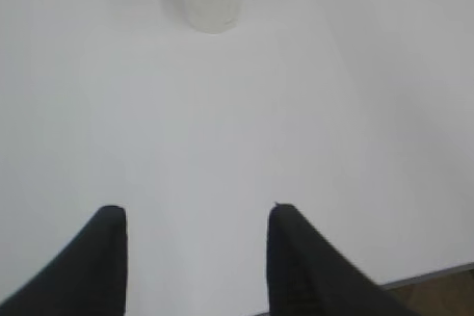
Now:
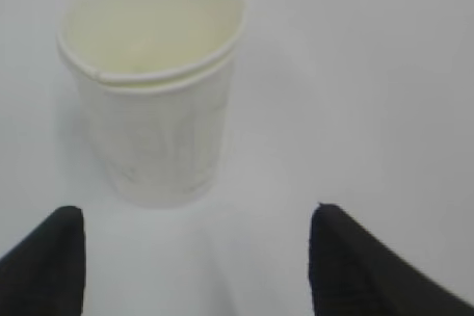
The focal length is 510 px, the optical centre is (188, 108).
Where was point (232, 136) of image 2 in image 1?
[246, 3]
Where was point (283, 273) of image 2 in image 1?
[263, 58]
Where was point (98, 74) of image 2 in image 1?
out of view
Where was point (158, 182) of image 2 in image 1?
[212, 17]
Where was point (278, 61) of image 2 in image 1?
out of view
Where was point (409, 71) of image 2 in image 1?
out of view
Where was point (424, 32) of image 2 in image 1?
out of view
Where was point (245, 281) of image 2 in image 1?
[247, 60]
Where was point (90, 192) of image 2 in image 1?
[178, 24]
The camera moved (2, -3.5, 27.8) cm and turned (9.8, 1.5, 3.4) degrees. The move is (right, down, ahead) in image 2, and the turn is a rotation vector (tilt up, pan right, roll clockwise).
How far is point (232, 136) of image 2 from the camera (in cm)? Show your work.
Match in image 1: (246, 3)
Lens distortion: small
Without the rotation = (246, 3) rotated by (-9.8, -1.5, -3.4) degrees = (228, 89)
Parallax in y = 89 - 136 = -47 px
Pixels from centre = 89 - 108 = -19 px
Depth = (focal length * move down - pixels from centre * move ahead) / parallax = (510 * (-3.5) - (-19) * 27.8) / (-47) = (-1785 - (-528.2)) / (-47) = -1256.8 / (-47) = 26.7 cm
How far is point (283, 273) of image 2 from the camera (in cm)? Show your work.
Match in image 1: (263, 58)
Lens distortion: small
Without the rotation = (263, 58) rotated by (-9.8, -1.5, -3.4) degrees = (249, 141)
Parallax in y = 141 - 273 = -132 px
Pixels from centre = 141 - 108 = 33 px
Depth = (focal length * move down - pixels from centre * move ahead) / parallax = (510 * (-3.5) - 33 * 27.8) / (-132) = (-1785 - 917.4) / (-132) = -2702.4 / (-132) = 20.5 cm
